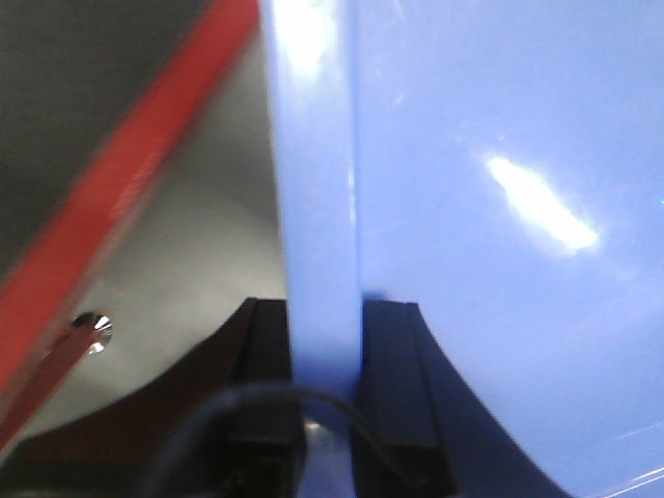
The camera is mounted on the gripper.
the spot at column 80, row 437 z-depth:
66 mm.
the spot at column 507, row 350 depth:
177 mm.
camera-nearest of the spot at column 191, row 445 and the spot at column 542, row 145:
The spot at column 191, row 445.
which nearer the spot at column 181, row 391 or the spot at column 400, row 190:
The spot at column 181, row 391.
